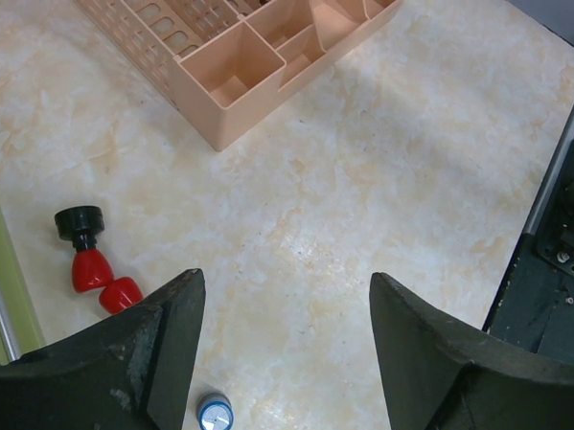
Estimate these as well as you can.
Which do the jaws come closer to, the small blue cap or the red stamp?

The small blue cap — that one's closer.

